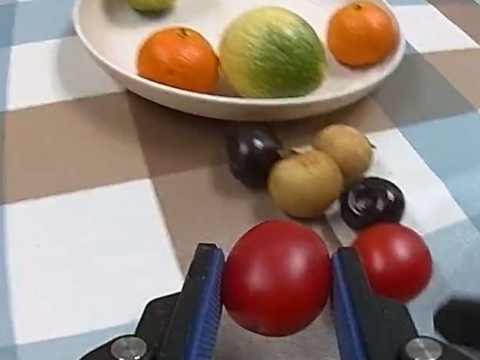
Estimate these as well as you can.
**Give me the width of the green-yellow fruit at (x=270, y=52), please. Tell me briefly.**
Approximately 2.2 inches.

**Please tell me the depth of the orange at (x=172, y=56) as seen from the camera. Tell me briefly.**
Roughly 9.4 inches.

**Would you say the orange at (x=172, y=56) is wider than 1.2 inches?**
yes

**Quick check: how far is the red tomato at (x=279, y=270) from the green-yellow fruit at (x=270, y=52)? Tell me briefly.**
Roughly 6.0 inches in a straight line.

